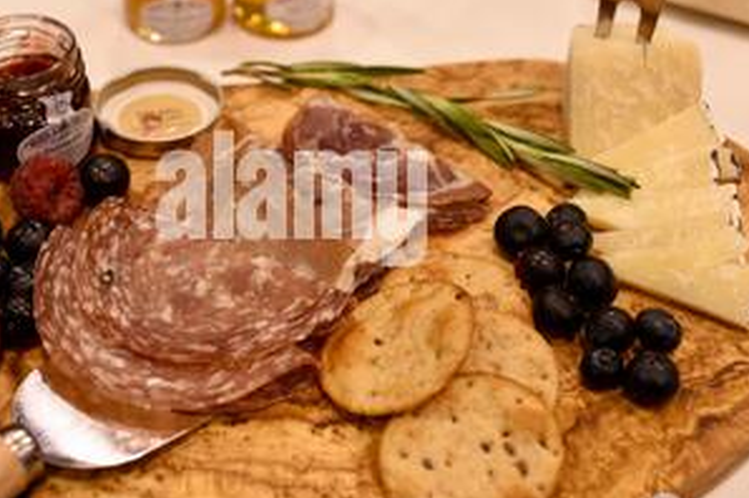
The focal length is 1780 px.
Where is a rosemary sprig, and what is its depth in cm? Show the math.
Position in the image: (443, 116)
Endpoints: (247, 61), (634, 187)
Size in the image = sqrt((634 - 247)^2 + (187 - 61)^2) = 407 px
Physical size ≈ 15.0 cm
Depth = focal length * physical size / size in the image = 1780 * 15.0 / 407 = 65.6 cm
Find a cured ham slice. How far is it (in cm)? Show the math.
Position in the image: (368, 134)
Endpoints: (297, 114), (483, 212)
Size in the image = sqrt((483 - 297)^2 + (212 - 114)^2) = 210 px
Physical size ≈ 7.6 cm
Depth = focal length * physical size / size in the image = 1780 * 7.6 / 210 = 64.4 cm
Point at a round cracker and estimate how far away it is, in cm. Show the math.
Position in the image: (471, 459)
Endpoints: (385, 489), (559, 431)
Size in the image = sqrt((559 - 385)^2 + (489 - 431)^2) = 183 px
Physical size ≈ 5.5 cm
Depth = focal length * physical size / size in the image = 1780 * 5.5 / 183 = 53.5 cm
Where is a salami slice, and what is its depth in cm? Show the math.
Position in the image: (121, 368)
Endpoints: (36, 310), (240, 398)
Size in the image = sqrt((240 - 36)^2 + (398 - 310)^2) = 222 px
Physical size ≈ 7.0 cm
Depth = focal length * physical size / size in the image = 1780 * 7.0 / 222 = 56.1 cm
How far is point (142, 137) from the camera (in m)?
0.659
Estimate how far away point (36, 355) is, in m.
0.585
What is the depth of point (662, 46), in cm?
65.7
